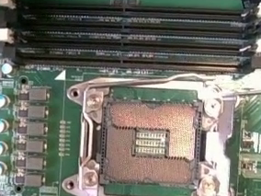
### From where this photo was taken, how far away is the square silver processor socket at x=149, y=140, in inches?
About 8.6 inches.

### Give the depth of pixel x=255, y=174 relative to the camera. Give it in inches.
About 8.5 inches.

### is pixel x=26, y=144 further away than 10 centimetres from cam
Yes.

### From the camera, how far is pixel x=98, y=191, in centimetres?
About 21.3 centimetres.

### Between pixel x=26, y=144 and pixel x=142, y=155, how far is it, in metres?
About 0.071 metres.

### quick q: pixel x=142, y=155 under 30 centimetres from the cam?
Yes.

